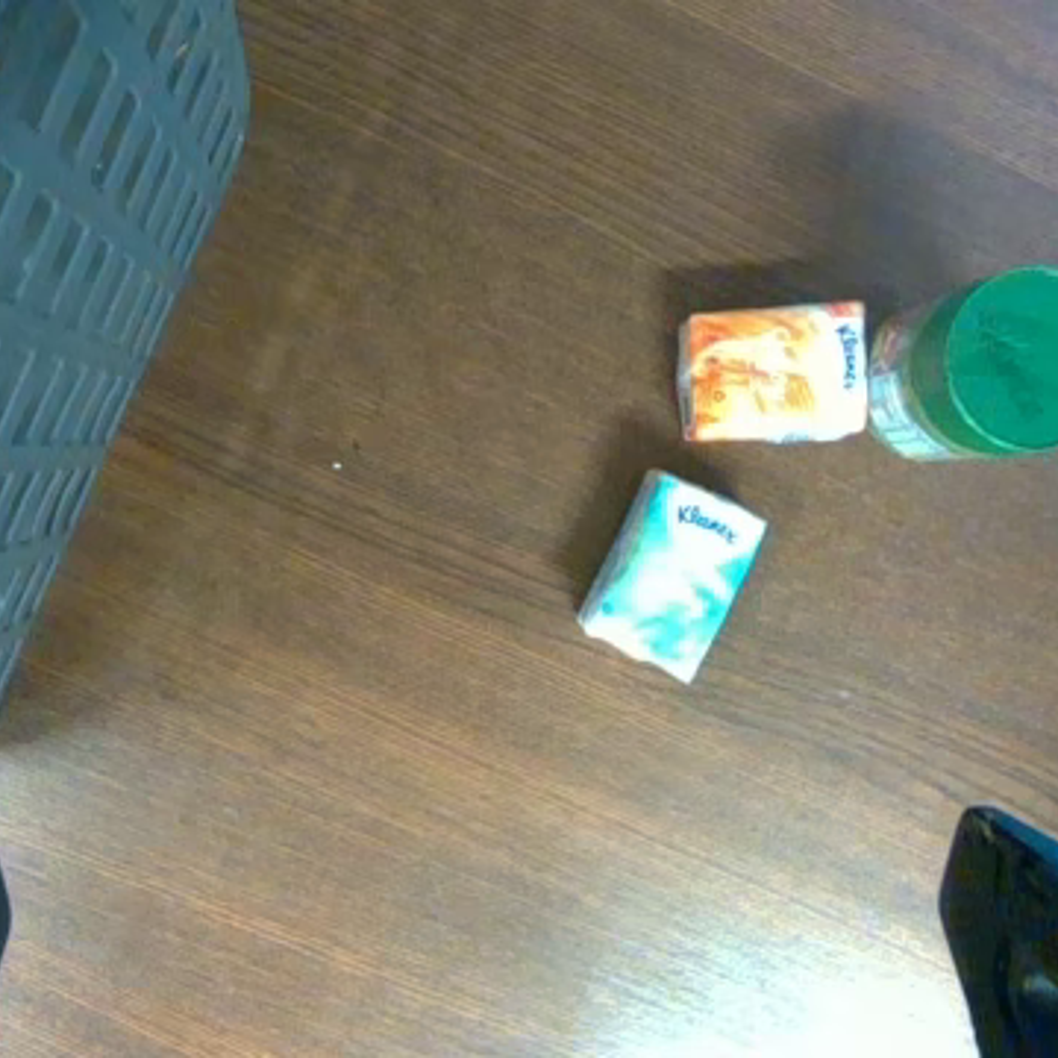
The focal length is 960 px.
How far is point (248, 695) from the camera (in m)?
0.419
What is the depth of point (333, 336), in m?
0.414
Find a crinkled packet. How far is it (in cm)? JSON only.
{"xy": [677, 562], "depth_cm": 39.0}
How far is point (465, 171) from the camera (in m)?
0.414
